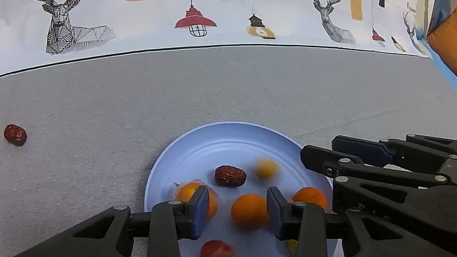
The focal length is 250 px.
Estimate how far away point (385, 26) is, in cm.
76.0
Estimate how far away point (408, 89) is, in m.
0.573
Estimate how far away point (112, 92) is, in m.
0.301
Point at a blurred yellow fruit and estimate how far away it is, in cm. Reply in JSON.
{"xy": [267, 170], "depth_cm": 27.7}
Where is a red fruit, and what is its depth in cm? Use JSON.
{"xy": [216, 249], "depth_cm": 19.3}
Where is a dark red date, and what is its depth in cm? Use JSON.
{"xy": [230, 175], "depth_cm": 24.9}
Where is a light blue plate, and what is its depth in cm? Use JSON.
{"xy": [213, 133], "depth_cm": 27.9}
